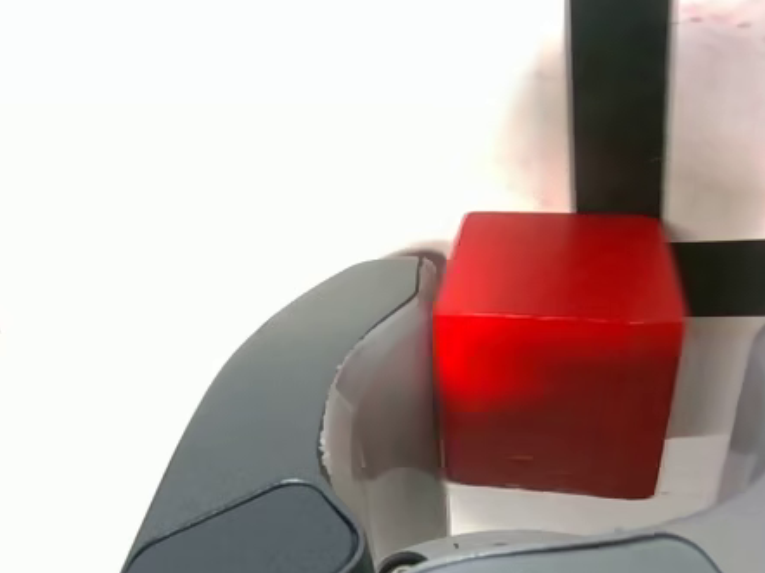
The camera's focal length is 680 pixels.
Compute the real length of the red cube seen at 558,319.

about 2.1 inches

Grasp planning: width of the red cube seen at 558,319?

about 1.5 inches

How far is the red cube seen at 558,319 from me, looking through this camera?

about 4.1 inches

